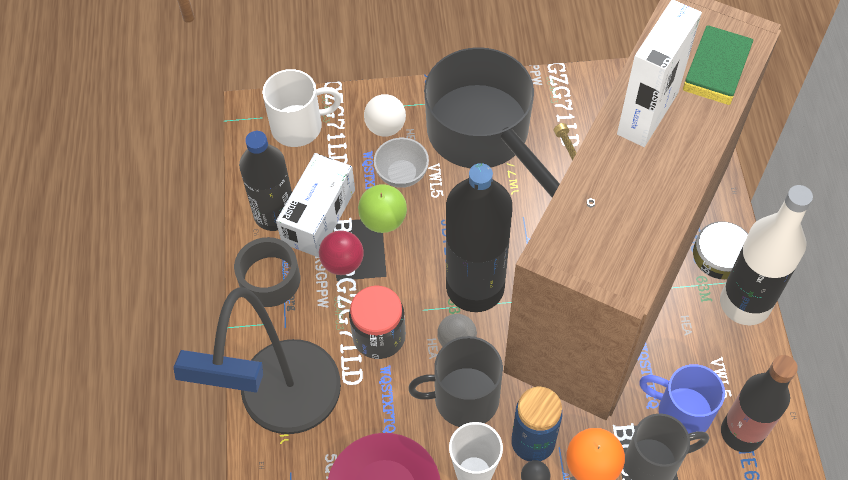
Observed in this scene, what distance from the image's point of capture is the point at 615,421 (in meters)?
1.62

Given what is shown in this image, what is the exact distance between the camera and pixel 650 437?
1.59m

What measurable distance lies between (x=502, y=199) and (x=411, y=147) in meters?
0.36

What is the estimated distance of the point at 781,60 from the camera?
8.783 feet

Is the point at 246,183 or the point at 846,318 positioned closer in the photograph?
the point at 246,183

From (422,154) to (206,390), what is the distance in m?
0.78

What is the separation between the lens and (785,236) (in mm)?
1495

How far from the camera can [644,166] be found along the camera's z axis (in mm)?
1434

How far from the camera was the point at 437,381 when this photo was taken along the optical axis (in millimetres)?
1538

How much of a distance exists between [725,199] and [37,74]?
5.482ft

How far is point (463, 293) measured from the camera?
165.9 cm

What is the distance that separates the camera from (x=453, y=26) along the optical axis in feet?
9.00

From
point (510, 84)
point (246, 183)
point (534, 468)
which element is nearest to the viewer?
point (534, 468)

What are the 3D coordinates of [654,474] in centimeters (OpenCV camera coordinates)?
(30.3, 30.8, 151.6)

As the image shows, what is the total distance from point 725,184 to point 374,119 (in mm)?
559

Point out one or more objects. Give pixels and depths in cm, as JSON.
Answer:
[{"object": "ball", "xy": [455, 328], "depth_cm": 162.9}, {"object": "box", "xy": [316, 204], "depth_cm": 171.7}]

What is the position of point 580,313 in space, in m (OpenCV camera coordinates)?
(0.189, 0.089, 1.391)
